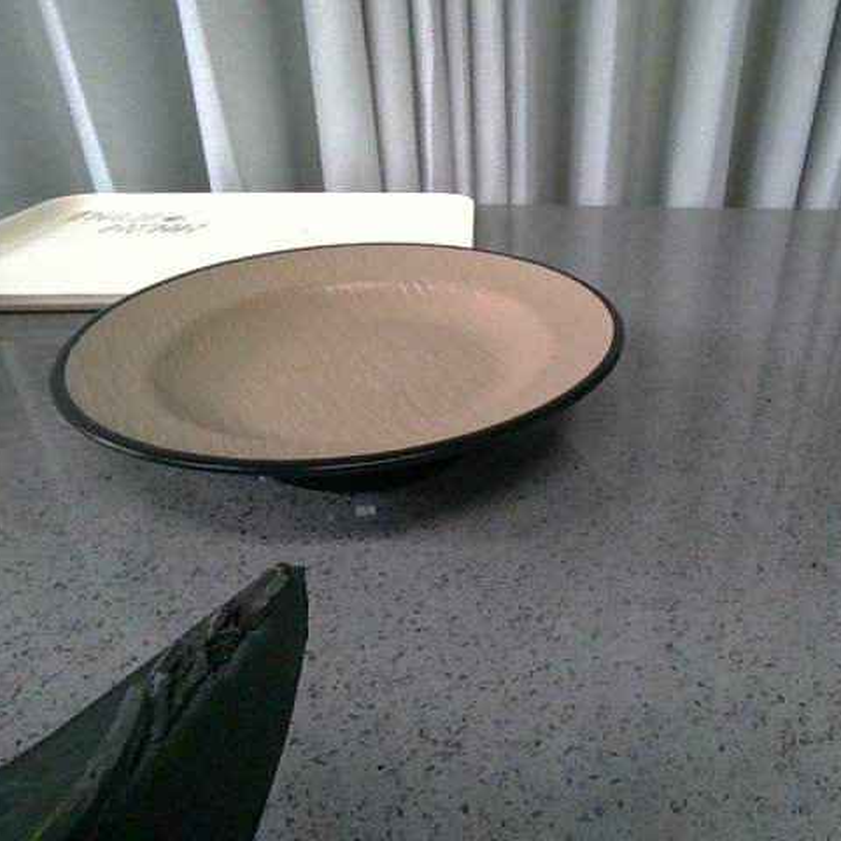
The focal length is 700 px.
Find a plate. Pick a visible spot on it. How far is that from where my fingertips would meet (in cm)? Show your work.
Where the fingertips would meet: at (573, 585), depth ≈ 10.0 cm
Plate: at (305, 367), depth ≈ 31.6 cm
Ahead = object depth − fingertip depth = 31.6 − 10.0 = 21.6 cm
Right of the fingertips ≈ -10.5 cm
Down from the fingertips ≈ -5.1 cm
Straight-line distance = √(ahead² + right² + down²) = √(21.6² + (-10.5)² + (-5.1)²) = 24.6 cm
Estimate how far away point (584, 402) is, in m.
0.336
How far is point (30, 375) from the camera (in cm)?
35.2
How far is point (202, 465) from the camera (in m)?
0.200
